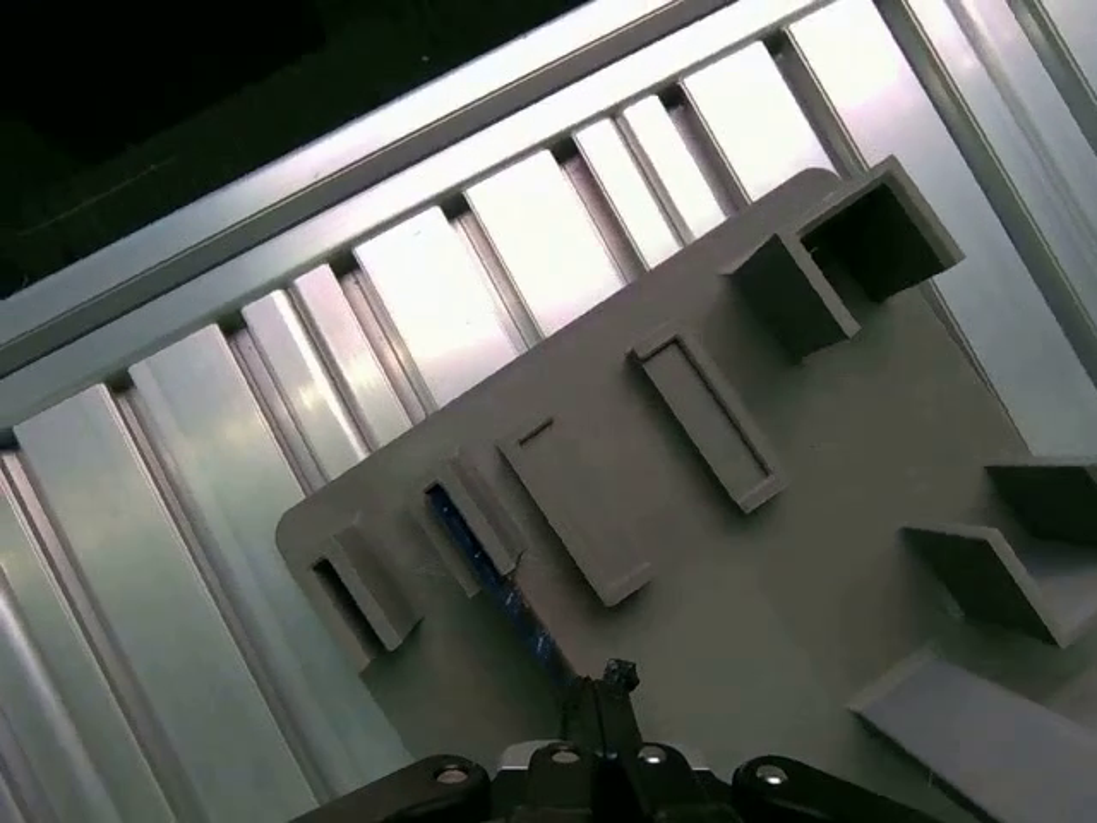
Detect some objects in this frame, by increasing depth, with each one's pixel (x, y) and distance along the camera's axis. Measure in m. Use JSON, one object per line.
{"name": "gray plastic board", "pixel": [1010, 756], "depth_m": 0.150}
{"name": "gray plastic board", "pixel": [707, 479], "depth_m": 0.205}

